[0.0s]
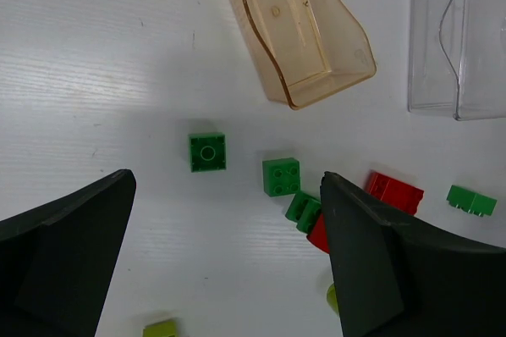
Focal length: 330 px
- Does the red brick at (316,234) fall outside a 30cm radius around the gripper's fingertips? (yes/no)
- no
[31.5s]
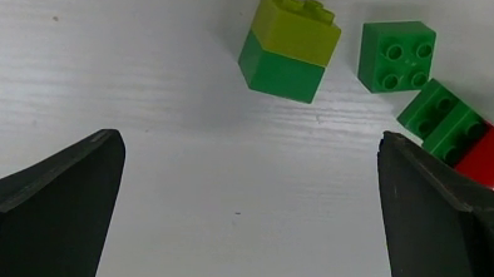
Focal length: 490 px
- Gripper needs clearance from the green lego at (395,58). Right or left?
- left
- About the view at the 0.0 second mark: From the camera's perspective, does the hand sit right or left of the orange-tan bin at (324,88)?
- left
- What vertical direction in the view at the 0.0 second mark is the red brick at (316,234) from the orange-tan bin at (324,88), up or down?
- down
